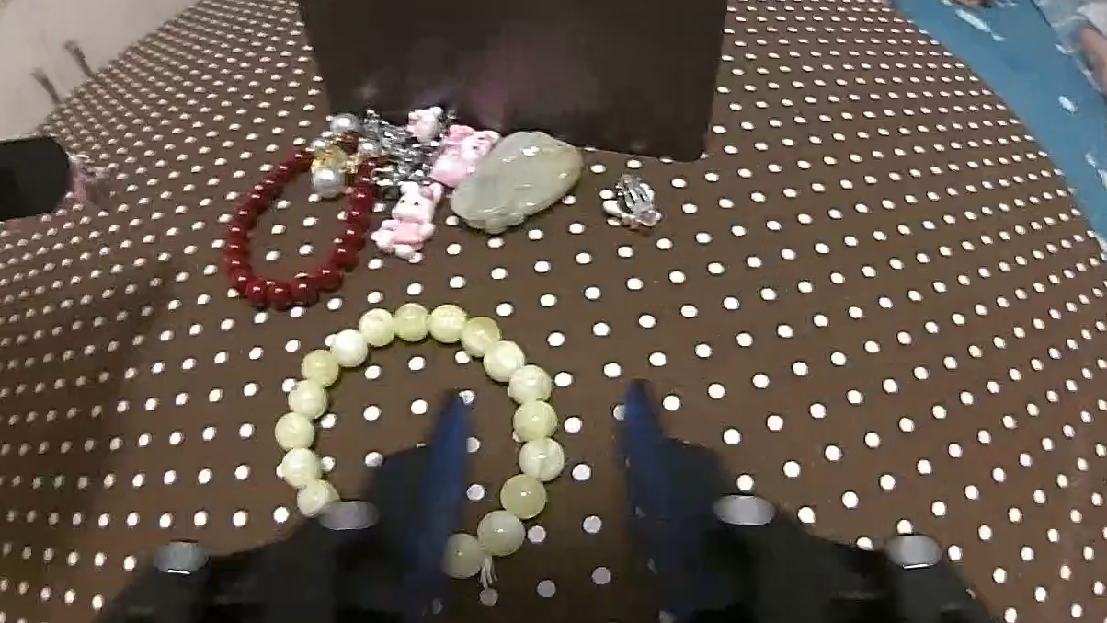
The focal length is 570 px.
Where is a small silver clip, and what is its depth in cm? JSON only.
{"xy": [628, 203], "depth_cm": 16.3}
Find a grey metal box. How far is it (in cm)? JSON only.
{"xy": [522, 28], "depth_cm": 16.1}
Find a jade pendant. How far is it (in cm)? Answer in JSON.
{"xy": [519, 180], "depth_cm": 16.9}
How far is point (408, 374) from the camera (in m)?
0.139
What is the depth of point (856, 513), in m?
0.108
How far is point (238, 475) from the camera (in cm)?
12.3
